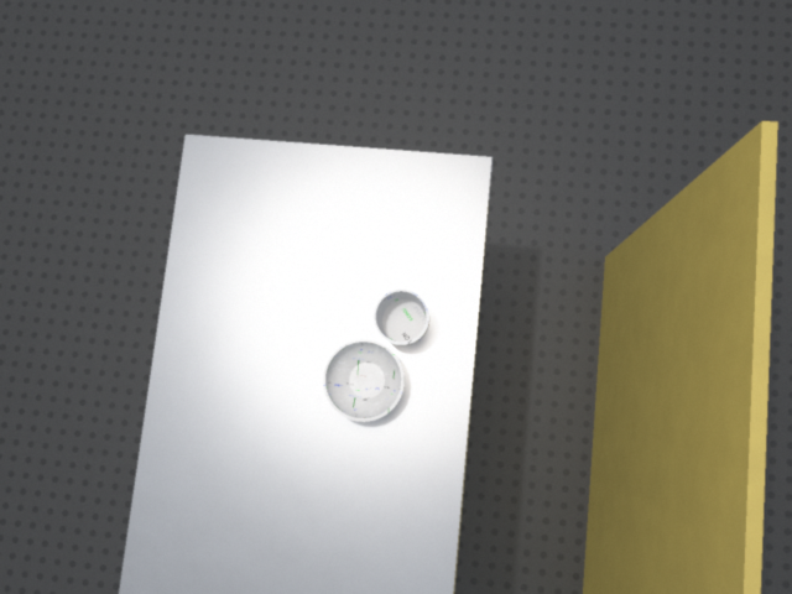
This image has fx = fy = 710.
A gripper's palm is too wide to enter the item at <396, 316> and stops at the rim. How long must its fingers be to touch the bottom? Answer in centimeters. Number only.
7.2
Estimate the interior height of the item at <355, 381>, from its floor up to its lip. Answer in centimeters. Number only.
5.1
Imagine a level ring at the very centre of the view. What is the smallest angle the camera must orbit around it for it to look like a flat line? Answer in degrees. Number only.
81
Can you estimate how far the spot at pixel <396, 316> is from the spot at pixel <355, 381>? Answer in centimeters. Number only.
12.2
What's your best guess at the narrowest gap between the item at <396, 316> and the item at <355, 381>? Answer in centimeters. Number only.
0.6
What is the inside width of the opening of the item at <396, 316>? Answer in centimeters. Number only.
7.6
